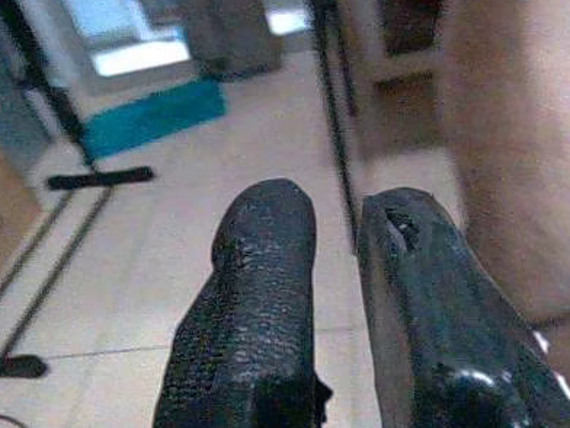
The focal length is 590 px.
Q: What is the distance between the camera and the surface at <518, 272> (mm)? Digits only.
A: 569
Q: camera to the surface at <291, 300> distance pls
Report lengths in mm. Digits only.
A: 67
Q: Report the depth value at the surface at <301, 306>. Report lengths in mm. Digits only.
A: 68
Q: Depth reading at the surface at <566, 371> (mm)? Digits only.
A: 592
Q: Can you tell how far the surface at <458, 64> is from the camera (mm)? Digits only.
A: 583
Q: does the surface at <559, 159> sit further than 200 millimetres away from the lens
A: yep
Q: Could you tell me how far apart the surface at <381, 217> and the surface at <559, 159> really are (mm)? Digits only.
A: 513
Q: How far off is the surface at <381, 217> from whoever took this picture (mm)? Digits only.
A: 83
